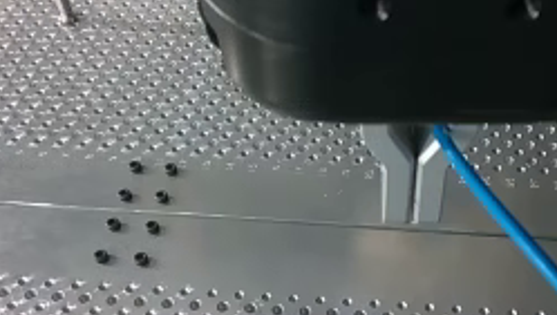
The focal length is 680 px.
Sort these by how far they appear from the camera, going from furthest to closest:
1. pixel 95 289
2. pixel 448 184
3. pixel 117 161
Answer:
pixel 117 161, pixel 448 184, pixel 95 289

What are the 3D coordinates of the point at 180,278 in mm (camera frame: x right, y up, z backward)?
(-73, -90, -519)

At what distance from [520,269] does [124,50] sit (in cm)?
43.6

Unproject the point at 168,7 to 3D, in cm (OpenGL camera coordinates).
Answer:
(-11.5, 15.9, -74.6)

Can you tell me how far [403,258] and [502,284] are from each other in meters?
0.08

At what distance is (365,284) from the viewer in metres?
0.50

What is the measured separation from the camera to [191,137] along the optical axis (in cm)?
61.6

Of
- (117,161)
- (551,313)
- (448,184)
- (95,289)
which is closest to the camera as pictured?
(551,313)

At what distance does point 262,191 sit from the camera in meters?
0.57

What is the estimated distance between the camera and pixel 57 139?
625 mm

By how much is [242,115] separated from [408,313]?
0.810 ft

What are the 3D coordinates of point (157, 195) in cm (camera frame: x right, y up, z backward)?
(-9.8, -3.1, -57.1)

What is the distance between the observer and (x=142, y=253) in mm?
532

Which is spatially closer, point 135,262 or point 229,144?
point 135,262

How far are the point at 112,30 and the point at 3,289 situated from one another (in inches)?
11.99

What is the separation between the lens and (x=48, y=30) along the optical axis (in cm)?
73.1

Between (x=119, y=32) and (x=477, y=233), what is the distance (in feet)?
1.37

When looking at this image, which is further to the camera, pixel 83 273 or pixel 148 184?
pixel 148 184

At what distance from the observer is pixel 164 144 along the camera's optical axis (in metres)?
0.61

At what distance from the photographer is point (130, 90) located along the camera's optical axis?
2.174ft

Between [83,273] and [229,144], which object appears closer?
[83,273]

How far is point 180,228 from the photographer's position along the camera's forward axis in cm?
55.0

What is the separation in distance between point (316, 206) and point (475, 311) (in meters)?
0.15
